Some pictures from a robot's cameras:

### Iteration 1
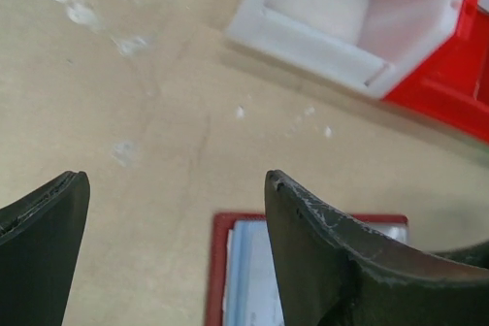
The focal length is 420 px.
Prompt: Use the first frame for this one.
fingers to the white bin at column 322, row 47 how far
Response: About 15.7cm


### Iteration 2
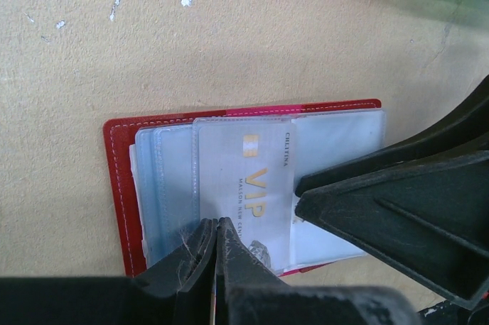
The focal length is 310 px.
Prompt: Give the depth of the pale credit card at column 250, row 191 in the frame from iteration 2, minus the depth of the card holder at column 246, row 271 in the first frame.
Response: -12.8cm


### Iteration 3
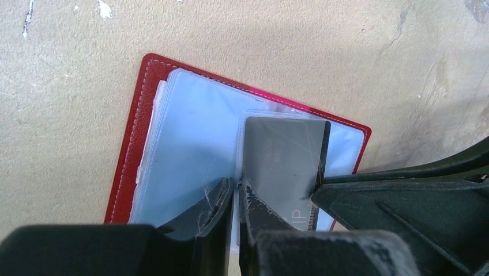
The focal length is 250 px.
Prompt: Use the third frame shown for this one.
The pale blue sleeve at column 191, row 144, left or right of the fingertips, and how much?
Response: 2.4cm to the left

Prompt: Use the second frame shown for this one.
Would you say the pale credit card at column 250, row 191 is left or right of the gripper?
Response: Right

